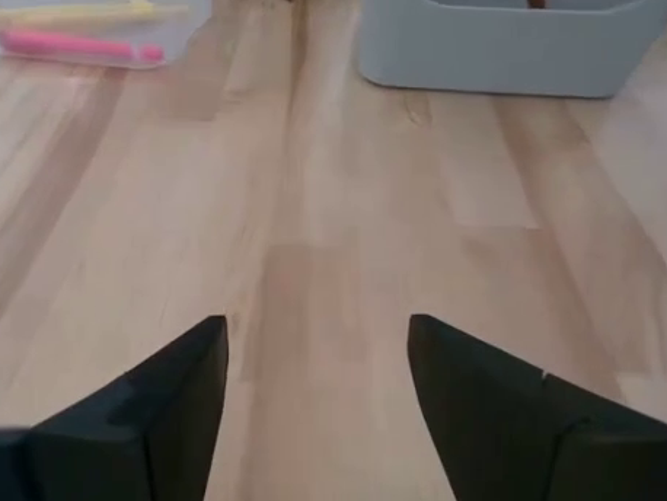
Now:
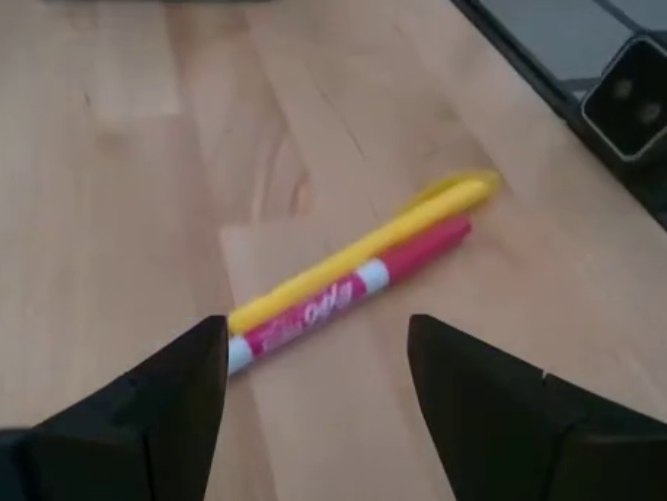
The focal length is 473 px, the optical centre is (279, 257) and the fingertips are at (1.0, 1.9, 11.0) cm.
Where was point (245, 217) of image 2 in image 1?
[643, 368]
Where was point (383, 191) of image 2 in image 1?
out of view
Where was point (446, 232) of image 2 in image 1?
out of view
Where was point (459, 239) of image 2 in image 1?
out of view
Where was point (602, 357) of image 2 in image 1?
out of view
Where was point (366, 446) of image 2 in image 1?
out of view
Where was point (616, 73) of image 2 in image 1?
out of view
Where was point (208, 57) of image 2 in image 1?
[552, 169]
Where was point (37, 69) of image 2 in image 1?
[386, 161]
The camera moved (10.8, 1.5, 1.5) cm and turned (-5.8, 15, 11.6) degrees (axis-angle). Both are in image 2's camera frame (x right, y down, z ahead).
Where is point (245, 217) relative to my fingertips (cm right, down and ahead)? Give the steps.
In image 1: (643, 368)
Lens distortion: small
Corrected for the turn = (643, 368) rotated by (5.8, -15, -11.6) degrees = (481, 254)
Parallax in x = 481 - 245 = 236 px
Pixels from centre = 481 - 279 = 202 px
Depth = (focal length × move right - pixels from centre × move ahead) / parallax = (473 × 10.8 - 202 × 1.5) / 236 = (5108.4 - 303) / 236 = 4805.4 / 236 = 20.4 cm
Right of the camera = (x - centre x) × depth / focal length = (245 - 279) × 20.4 / 473 = -1.5 cm
Down from the camera = (y - centre y) × depth / focal length = (217 - 257) × 20.4 / 473 = -1.7 cm
From the fingertips = (right, down, depth) - fingertips = (-1.5, -1.7, 20.4) - (1.0, 1.9, 11.0) = (-2.5, -3.6, 9.4) cm
If I closed now, would that point be between the fingertips? no
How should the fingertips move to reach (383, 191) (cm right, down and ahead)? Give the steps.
In image 1: out of view, so can't triangulate
Estimated depth ≈ 21.4 cm
Right of the camera = (x - centre x) × depth / focal length = (383 - 279) × 21.4 / 473 = 4.7 cm
Down from the camera = (y - centre y) × depth / focal length = (191 - 257) × 21.4 / 473 = -3.0 cm
From the fingertips = (right, down, depth) - fingertips = (4.7, -3.0, 21.4) - (1.0, 1.9, 11.0) = (3.7, -4.9, 10.4) cm
If I closed now, would that point be between the fingertips? no
